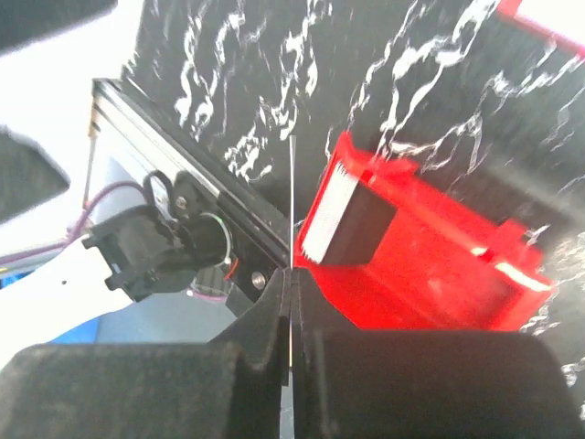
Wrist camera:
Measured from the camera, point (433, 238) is 12.6 inches away.
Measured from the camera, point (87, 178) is 26.7 inches away.
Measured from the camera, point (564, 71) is 9.7 inches away.
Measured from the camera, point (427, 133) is 12.1 inches away.
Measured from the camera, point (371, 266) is 14.2 inches away.
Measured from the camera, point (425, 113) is 12.1 inches away.
